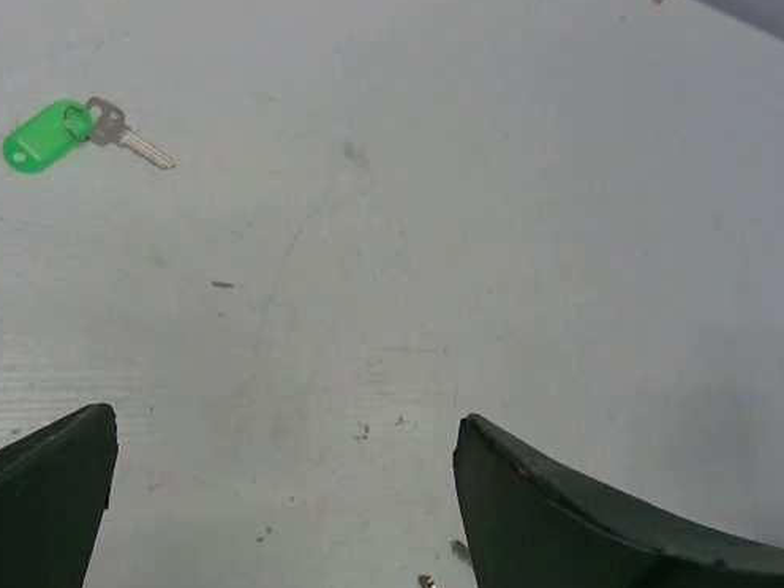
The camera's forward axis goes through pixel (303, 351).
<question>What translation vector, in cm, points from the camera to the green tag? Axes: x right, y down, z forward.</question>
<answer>[-12.1, -11.4, 31.0]</answer>
